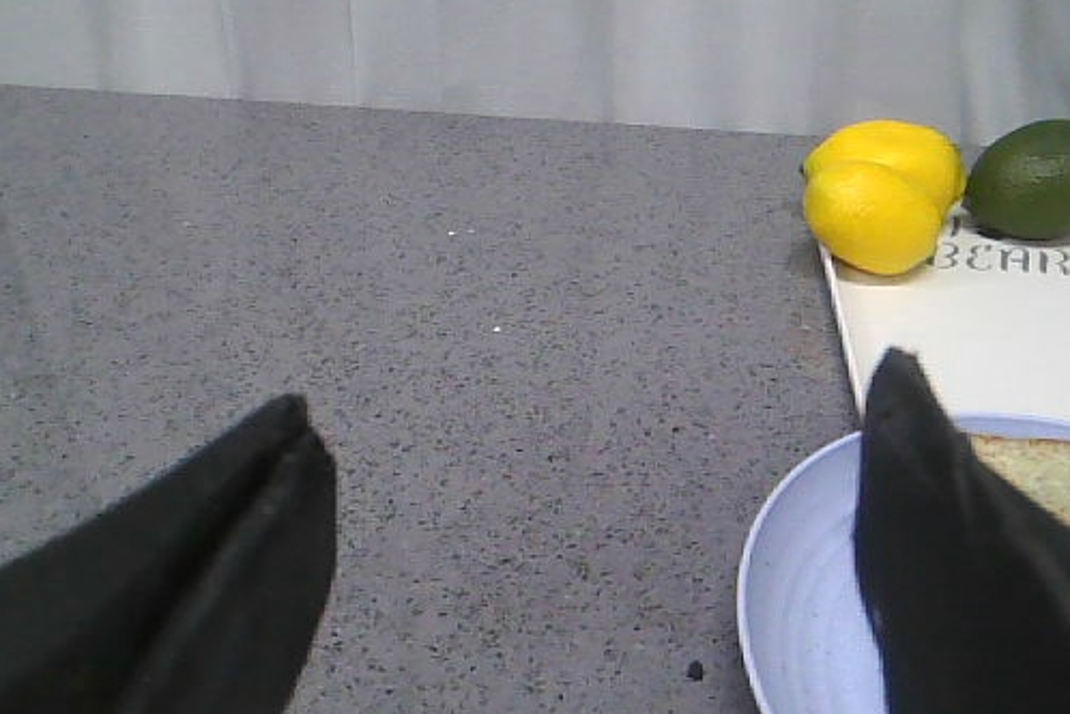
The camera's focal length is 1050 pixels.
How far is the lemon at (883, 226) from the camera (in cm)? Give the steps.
True size: about 6.9 cm
Edges: (825, 169), (918, 261)
Size in pixels = sqrt((918 - 825)^2 + (261 - 169)^2) = 131 px
Depth = focal length * true size / size in pixels = 1050 * 6.9 / 131 = 55.3 cm
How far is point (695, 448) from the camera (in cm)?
44.5
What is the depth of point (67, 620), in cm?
6.9
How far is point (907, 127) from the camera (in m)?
0.608
